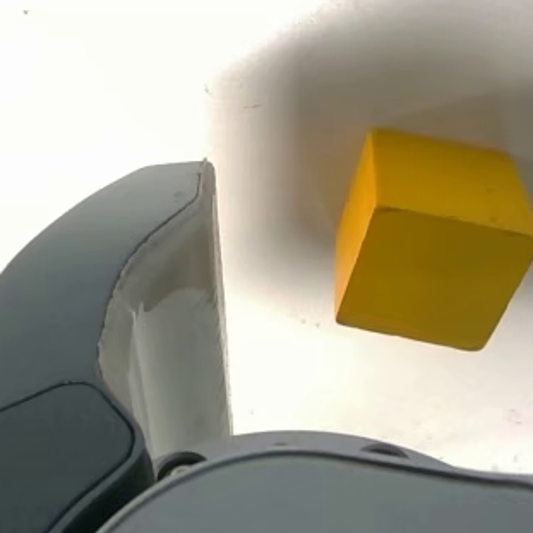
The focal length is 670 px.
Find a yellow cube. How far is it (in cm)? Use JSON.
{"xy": [439, 230], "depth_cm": 15.8}
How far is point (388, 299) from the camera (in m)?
0.172
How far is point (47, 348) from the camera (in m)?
0.080
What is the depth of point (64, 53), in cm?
19.0
